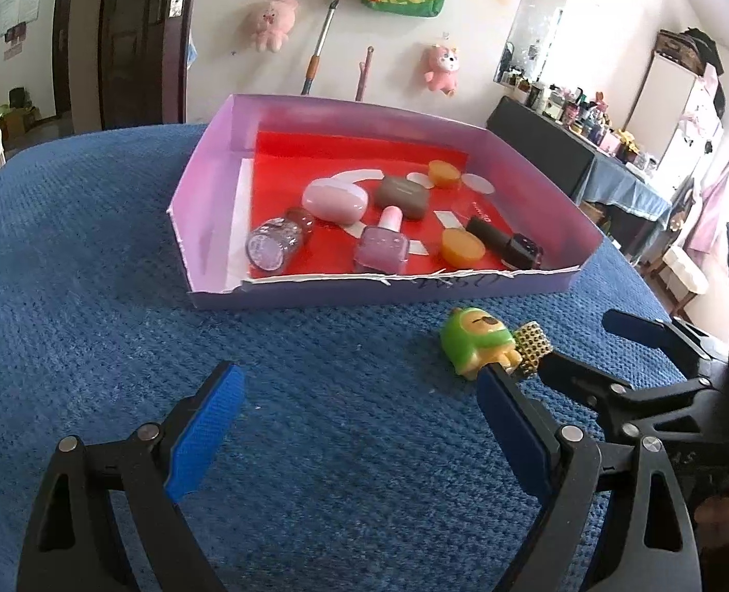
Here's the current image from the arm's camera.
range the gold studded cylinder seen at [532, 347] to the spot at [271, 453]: 0.162 m.
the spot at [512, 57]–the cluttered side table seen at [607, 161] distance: 0.728 m.
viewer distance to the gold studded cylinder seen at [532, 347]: 0.181 m.
